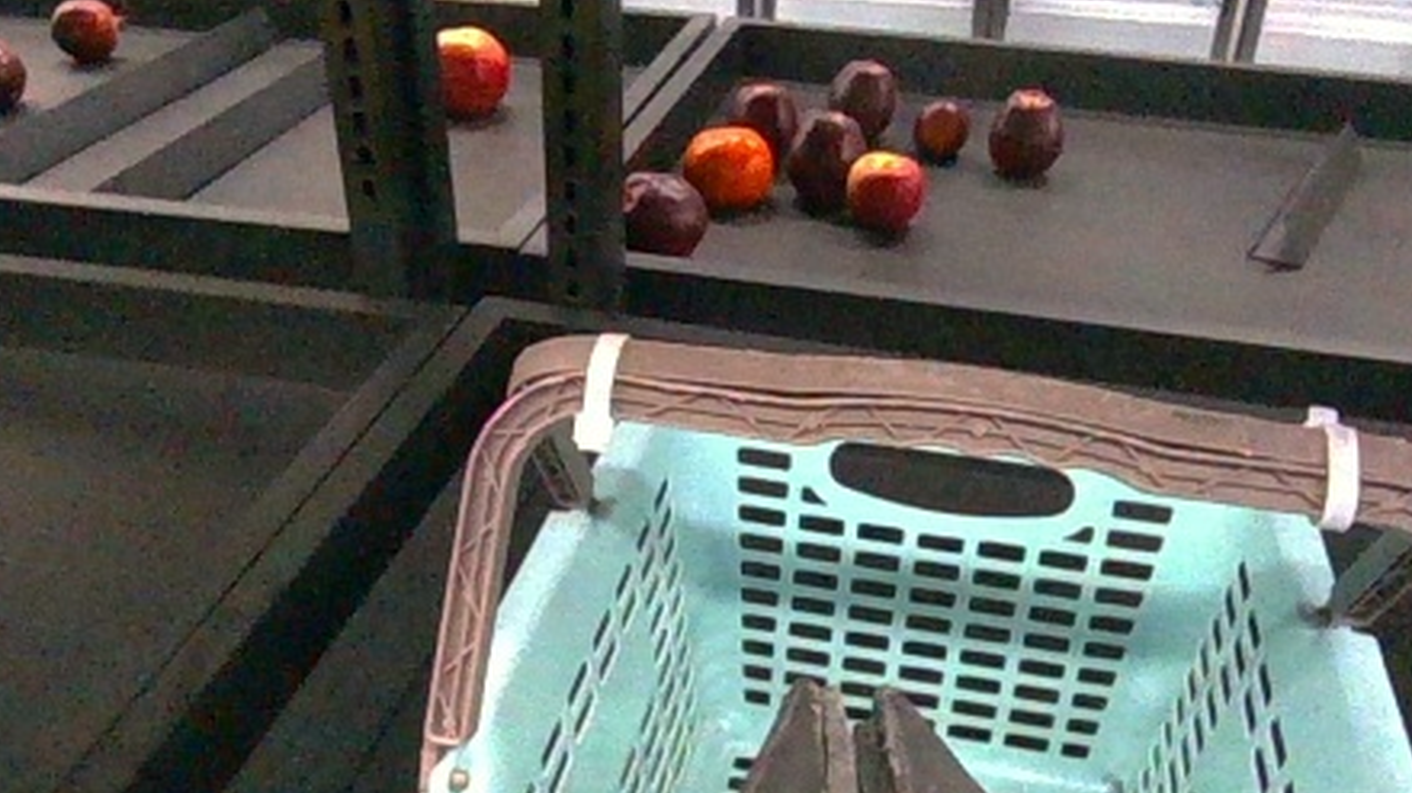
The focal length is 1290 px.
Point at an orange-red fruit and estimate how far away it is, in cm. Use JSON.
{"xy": [733, 171], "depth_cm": 121.7}
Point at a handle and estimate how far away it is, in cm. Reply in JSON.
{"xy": [1166, 451], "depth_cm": 34.2}
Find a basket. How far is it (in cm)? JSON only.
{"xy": [1124, 659], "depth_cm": 58.0}
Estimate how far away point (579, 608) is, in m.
0.46
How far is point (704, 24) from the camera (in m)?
1.54
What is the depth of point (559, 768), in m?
0.45
